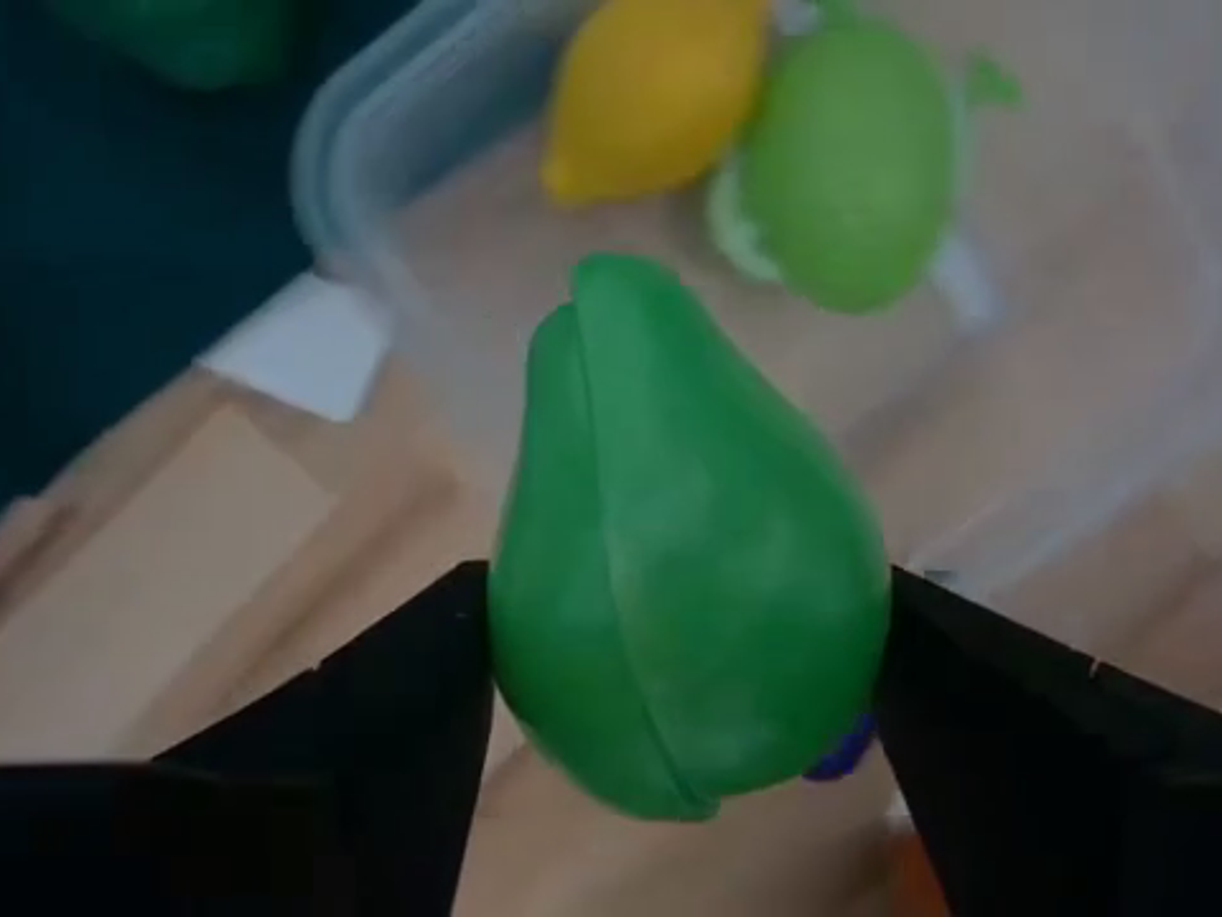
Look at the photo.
(1) Width of the green toy vegetable seen at <691, 569> please. (in millimetres)
Solution: 42 millimetres or so.
(2) Which lies at the greater depth: the green toy vegetable seen at <691, 569> or the light green toy seen at <833, 205>?
Solution: It would be the light green toy.
(3) Let me check the distance from the green toy vegetable seen at <691, 569> to the light green toy seen at <833, 205>. (in millimetres)
Solution: Best guess: 133 millimetres.
